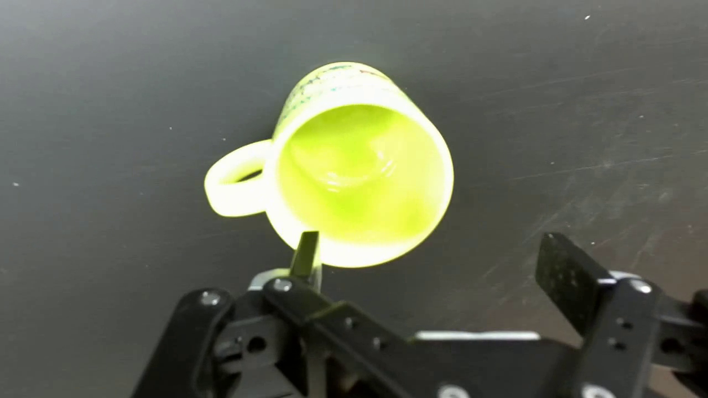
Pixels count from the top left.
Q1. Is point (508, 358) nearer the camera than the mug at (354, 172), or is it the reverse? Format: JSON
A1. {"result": "point (508, 358)"}

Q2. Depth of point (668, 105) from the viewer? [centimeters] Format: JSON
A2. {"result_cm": 28.3}

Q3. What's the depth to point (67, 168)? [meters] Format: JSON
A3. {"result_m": 0.266}

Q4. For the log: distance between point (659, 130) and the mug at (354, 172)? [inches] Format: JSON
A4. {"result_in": 8.7}

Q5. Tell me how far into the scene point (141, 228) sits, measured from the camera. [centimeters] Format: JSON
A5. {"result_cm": 29.2}

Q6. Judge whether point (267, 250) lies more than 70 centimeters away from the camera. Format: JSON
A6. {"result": false}

